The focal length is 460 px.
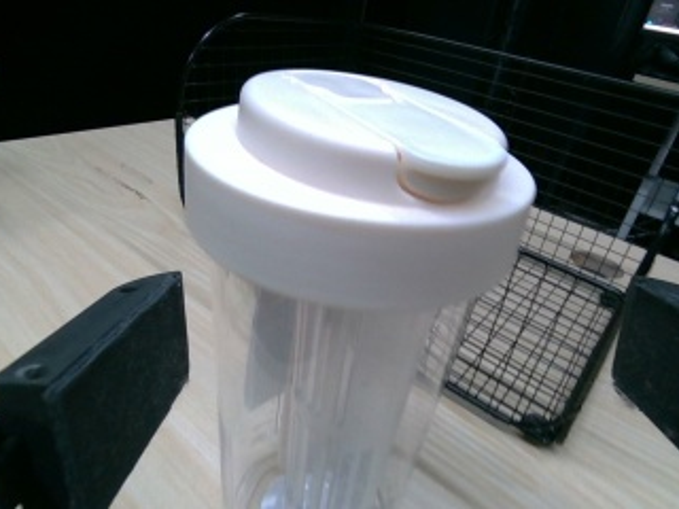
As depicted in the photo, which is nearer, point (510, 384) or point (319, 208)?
point (319, 208)

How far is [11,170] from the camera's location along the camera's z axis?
17.55 inches

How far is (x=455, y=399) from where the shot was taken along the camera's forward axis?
0.27 metres

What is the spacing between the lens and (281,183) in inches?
3.66

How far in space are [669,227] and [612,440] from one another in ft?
0.45

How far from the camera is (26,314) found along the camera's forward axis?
0.935 ft

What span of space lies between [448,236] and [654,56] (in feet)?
5.06

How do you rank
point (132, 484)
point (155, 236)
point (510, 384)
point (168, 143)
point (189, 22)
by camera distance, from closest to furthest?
point (132, 484) → point (510, 384) → point (155, 236) → point (168, 143) → point (189, 22)

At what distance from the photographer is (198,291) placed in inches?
12.86

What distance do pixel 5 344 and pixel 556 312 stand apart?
0.37 meters

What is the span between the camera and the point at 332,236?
0.09 meters

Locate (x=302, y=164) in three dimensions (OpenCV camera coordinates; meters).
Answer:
(-0.007, -0.018, 0.092)

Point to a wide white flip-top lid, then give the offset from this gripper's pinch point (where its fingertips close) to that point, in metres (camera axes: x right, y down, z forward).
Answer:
[361, 168], offset (-0.008, -0.025, -0.024)

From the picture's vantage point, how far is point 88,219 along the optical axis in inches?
15.24

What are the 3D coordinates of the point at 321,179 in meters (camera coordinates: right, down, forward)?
(-0.003, -0.015, 0.091)

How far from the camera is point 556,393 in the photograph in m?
0.28

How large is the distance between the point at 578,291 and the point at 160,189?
0.39m

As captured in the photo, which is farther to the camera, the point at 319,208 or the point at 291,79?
the point at 291,79
